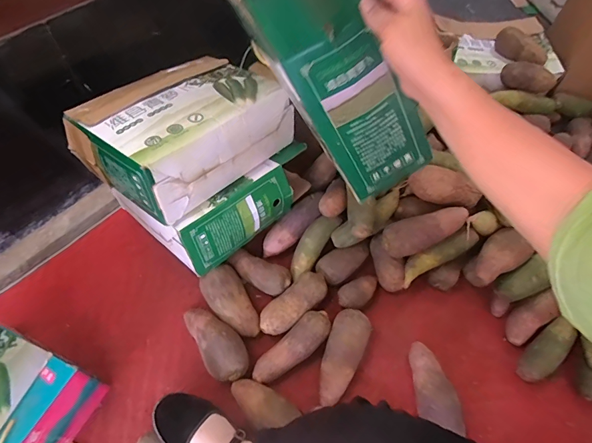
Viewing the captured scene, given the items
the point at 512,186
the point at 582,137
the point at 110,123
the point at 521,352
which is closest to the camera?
the point at 512,186

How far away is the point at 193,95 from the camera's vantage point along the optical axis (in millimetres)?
740

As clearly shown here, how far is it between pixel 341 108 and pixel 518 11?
61.65 inches

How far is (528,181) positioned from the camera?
337 mm

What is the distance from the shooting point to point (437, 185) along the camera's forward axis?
78.2 centimetres

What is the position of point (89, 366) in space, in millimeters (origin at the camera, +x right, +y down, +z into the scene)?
(-409, 288, 747)

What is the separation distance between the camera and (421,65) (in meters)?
0.363

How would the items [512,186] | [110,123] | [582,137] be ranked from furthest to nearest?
[582,137], [110,123], [512,186]

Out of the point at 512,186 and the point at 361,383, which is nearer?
the point at 512,186

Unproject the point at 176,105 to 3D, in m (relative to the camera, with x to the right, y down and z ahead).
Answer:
(-0.226, -0.219, 0.714)

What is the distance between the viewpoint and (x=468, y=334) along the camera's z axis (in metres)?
0.794

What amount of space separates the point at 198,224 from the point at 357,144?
346mm

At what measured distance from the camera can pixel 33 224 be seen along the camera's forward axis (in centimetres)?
88.3

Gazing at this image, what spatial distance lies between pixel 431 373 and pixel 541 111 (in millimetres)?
891

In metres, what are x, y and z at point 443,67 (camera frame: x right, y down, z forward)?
(0.139, -0.146, 0.355)

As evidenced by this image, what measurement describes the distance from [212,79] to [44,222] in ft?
1.745

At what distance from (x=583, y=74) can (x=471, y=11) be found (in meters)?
0.511

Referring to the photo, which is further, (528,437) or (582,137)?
(582,137)

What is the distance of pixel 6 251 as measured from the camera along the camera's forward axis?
0.860 m

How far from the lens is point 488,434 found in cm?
72.1

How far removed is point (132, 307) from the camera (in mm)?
825

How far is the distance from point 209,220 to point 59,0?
2.448ft

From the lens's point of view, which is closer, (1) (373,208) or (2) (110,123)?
(2) (110,123)
